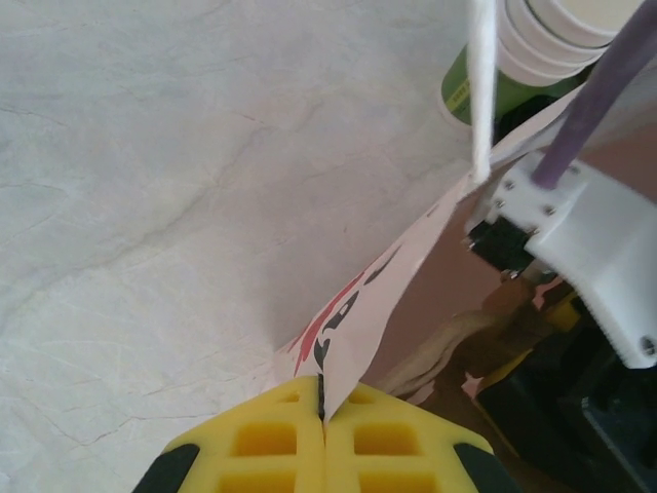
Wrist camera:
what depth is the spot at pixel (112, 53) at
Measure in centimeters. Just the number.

34.3

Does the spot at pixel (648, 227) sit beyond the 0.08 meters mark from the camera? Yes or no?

Yes

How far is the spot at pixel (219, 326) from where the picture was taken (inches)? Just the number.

12.5

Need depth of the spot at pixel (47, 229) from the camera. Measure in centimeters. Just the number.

30.7

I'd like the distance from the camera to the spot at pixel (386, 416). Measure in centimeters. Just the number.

7.2

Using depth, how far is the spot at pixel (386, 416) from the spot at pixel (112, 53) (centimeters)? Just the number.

38.6

